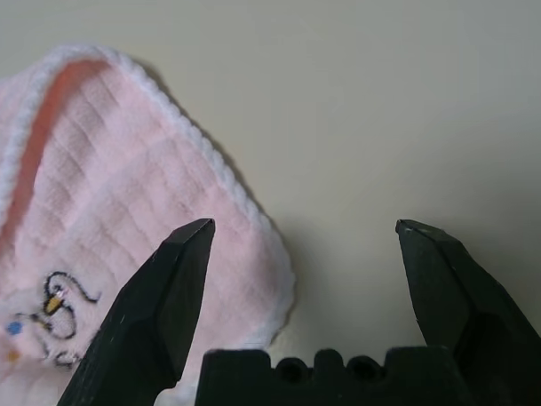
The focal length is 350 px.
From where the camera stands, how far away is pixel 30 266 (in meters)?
0.191

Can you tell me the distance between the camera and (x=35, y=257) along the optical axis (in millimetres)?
192

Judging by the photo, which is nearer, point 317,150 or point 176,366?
point 176,366

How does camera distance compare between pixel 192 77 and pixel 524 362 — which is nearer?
pixel 524 362

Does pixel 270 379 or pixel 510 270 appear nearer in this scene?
pixel 270 379

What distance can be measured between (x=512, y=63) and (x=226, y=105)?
0.447 ft

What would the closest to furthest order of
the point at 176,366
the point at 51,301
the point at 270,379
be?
the point at 270,379, the point at 176,366, the point at 51,301

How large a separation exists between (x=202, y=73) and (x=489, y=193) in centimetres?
15.3

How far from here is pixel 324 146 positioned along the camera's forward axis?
169 millimetres

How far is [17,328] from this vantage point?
18.5 cm

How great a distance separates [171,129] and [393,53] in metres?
0.120

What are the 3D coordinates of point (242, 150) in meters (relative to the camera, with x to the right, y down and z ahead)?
(-0.014, -0.026, 0.178)

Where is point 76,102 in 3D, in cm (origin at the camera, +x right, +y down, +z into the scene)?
(-11.0, -5.7, 19.6)

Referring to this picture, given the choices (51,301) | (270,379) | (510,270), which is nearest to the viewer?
(270,379)

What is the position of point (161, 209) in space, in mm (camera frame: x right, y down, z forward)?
(-56, 3, 180)

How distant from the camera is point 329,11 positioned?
7.21 inches

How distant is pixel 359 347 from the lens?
14.8 centimetres

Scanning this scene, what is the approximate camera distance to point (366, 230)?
157mm

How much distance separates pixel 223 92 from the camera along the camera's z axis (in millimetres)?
187

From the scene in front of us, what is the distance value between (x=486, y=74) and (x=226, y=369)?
170mm

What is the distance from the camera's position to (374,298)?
0.493 ft

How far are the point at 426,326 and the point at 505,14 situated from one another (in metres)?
0.155

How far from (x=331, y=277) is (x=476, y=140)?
8.8cm
